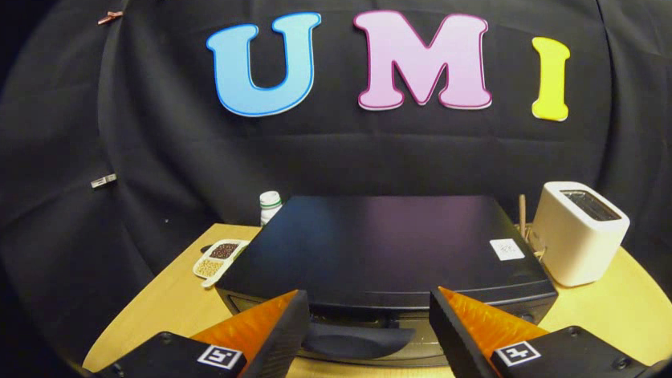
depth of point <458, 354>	3.1 inches
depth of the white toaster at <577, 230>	12.0 inches
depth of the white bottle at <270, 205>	17.7 inches
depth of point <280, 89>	25.6 inches
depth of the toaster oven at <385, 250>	10.4 inches
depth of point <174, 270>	21.5 inches
